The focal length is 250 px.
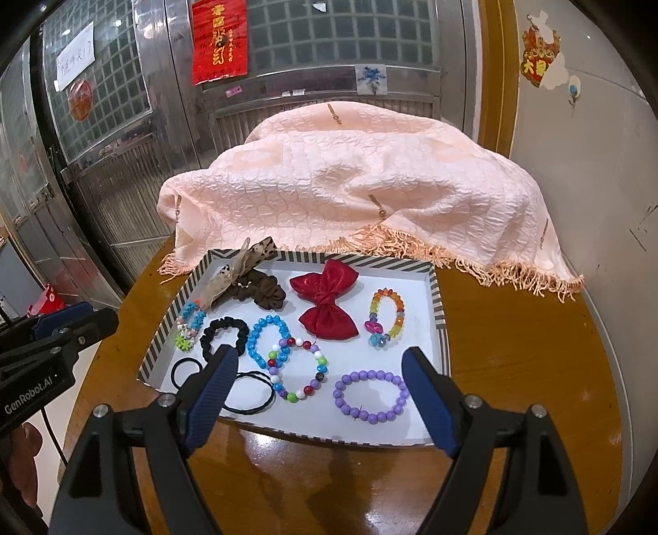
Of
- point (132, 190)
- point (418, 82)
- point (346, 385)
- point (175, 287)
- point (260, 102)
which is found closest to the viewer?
point (346, 385)

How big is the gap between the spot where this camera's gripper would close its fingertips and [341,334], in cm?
14.9

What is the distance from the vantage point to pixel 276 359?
26.2cm

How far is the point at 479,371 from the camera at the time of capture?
0.759 feet

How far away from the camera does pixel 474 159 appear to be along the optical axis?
319mm

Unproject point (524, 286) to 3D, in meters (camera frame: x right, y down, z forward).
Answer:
(0.325, 0.008, 0.300)

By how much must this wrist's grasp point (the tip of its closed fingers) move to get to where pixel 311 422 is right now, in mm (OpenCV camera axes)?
(-8, 101, 89)

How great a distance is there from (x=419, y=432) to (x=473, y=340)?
0.436 feet

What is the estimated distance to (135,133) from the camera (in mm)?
572

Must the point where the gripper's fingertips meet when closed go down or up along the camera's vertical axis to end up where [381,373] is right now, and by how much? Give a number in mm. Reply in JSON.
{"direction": "down", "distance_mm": 58}

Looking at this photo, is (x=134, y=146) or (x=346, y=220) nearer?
(x=346, y=220)

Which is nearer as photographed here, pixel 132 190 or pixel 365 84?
pixel 365 84

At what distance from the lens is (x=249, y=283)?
0.316 meters

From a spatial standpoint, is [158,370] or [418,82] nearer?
[158,370]

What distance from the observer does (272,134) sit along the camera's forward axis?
1.765 ft

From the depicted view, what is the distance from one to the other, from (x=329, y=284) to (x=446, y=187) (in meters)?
0.220

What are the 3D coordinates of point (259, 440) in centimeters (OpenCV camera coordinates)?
(-5.8, 15.7, 20.8)

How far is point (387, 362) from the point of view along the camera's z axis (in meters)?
0.256

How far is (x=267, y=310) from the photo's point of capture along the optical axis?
32.0cm

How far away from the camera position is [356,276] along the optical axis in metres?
0.318

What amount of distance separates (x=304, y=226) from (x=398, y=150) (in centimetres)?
21.7

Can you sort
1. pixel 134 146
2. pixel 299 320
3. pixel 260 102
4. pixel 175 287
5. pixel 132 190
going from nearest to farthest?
pixel 299 320
pixel 175 287
pixel 260 102
pixel 134 146
pixel 132 190

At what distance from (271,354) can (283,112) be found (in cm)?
56.1

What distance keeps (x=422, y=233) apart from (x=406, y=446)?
0.319 m

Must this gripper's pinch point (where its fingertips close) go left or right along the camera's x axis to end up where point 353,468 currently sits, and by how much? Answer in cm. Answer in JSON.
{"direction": "right", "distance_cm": 3.2}

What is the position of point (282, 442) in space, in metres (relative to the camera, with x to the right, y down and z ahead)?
(-0.035, 0.156, 0.206)

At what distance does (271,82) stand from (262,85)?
2.4cm
